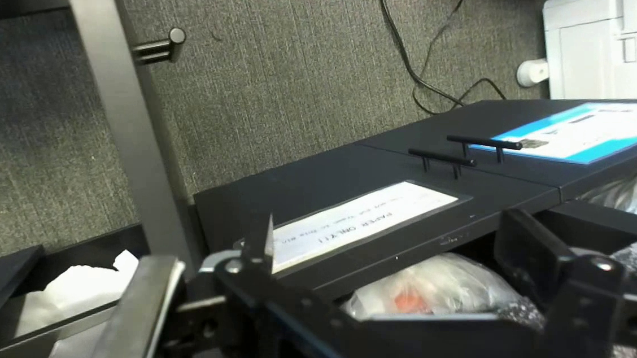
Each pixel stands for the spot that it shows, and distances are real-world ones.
What's the spatial distance between the spot at pixel <223, 282> and the spot at pixel <169, 75>? A rough figure will do.
About 0.99 m
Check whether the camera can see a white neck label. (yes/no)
No
What distance is the spot at pixel <138, 298> from the camera at? A rough figure will do.
About 0.10 m
